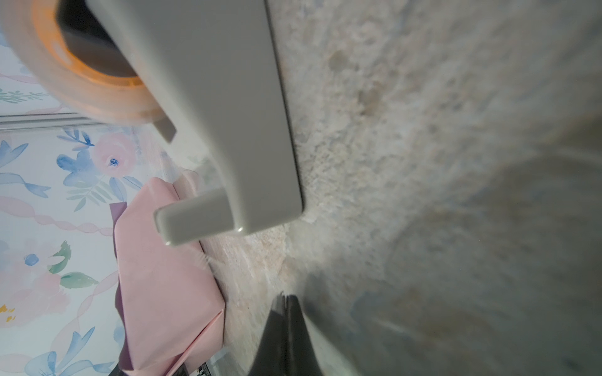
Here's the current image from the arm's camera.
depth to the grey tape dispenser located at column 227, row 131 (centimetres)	6.4
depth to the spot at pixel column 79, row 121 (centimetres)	67.2
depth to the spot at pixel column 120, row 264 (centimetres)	21.2
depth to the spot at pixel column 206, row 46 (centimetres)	6.1
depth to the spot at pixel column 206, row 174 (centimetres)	7.5
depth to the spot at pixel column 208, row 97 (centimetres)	6.2
